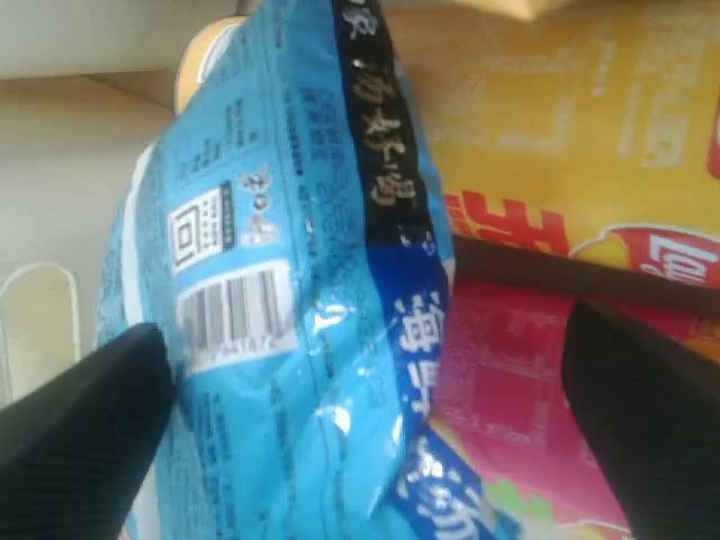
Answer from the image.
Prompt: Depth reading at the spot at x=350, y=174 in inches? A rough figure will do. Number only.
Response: 4

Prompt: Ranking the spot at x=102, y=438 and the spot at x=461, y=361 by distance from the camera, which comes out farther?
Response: spot at x=461, y=361

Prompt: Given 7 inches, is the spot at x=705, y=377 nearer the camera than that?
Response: yes

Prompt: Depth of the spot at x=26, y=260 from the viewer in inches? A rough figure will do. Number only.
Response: 8

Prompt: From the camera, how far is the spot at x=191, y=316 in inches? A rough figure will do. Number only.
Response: 4

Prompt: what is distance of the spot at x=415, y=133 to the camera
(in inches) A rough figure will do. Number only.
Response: 4

